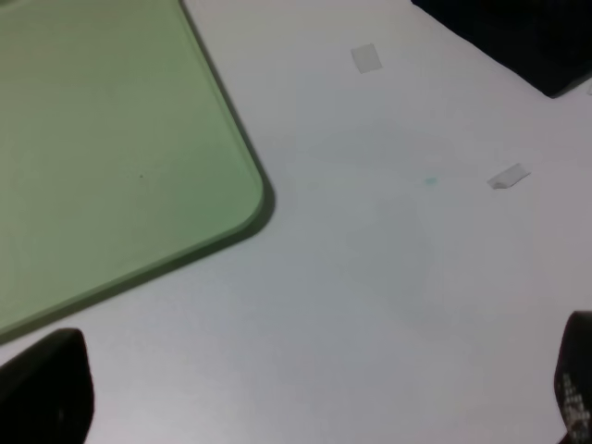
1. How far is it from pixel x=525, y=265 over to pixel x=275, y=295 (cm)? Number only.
16.6
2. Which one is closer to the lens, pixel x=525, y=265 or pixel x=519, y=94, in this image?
pixel x=525, y=265
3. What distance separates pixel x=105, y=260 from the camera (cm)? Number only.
41.6
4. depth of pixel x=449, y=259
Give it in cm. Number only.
38.0
